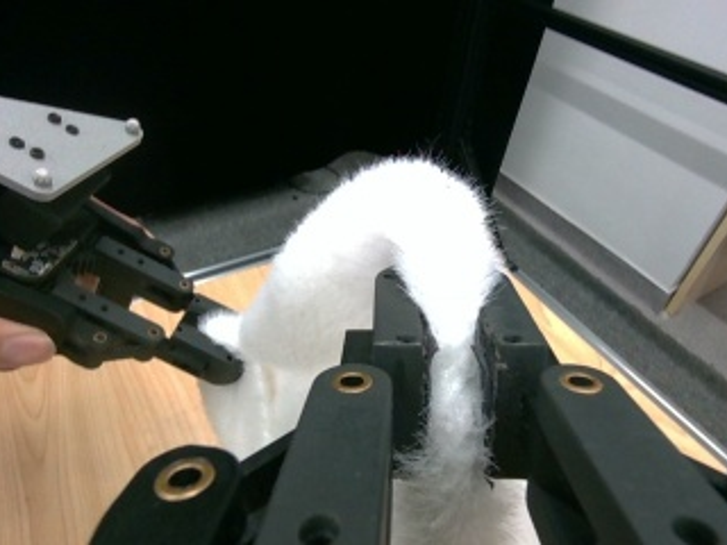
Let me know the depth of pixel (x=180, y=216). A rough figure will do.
Around 1.62 metres.
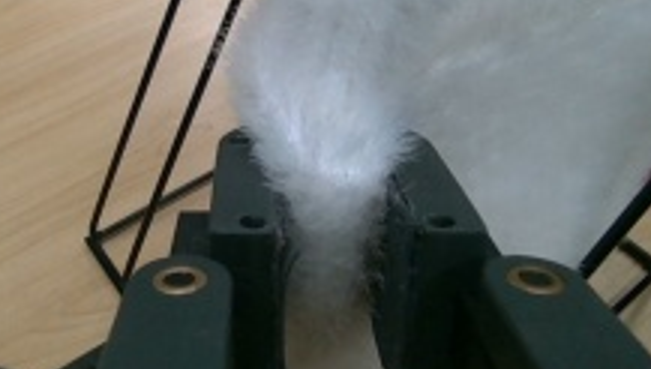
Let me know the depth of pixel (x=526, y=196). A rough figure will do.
Around 0.15 metres.
